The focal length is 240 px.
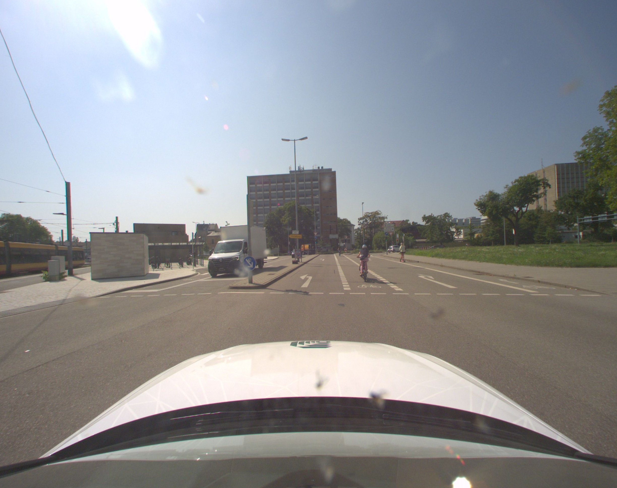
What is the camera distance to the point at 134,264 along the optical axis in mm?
15858

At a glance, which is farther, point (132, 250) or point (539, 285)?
point (132, 250)

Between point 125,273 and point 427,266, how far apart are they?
21.1 m

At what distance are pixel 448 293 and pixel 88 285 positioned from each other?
1588 cm

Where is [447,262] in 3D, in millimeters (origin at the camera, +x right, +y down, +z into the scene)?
(11458, 1499, 20196)

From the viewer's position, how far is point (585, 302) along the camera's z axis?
6509 millimetres

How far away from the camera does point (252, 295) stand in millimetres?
7975

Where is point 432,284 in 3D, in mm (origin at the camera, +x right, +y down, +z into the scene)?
(5007, 1624, 9891)

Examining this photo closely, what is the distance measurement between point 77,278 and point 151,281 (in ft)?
24.0

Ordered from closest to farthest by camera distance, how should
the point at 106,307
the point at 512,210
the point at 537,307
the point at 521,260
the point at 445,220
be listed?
the point at 537,307, the point at 106,307, the point at 521,260, the point at 512,210, the point at 445,220

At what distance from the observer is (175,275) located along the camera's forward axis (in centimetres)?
1553

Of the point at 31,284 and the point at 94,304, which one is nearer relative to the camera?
the point at 94,304

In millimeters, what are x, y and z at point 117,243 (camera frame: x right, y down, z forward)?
(-12133, -47, 15502)

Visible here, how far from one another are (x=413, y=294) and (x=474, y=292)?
2.18m

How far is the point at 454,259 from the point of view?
22790 millimetres

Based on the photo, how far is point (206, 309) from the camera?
6399 millimetres

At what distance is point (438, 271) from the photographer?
14811 millimetres

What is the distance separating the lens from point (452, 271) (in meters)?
15.1

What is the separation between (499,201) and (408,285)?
129 feet

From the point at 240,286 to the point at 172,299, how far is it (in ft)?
7.63

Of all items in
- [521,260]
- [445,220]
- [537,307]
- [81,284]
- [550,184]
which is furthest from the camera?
[445,220]

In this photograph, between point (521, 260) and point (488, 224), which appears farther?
point (488, 224)

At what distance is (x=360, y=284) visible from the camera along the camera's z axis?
9983mm
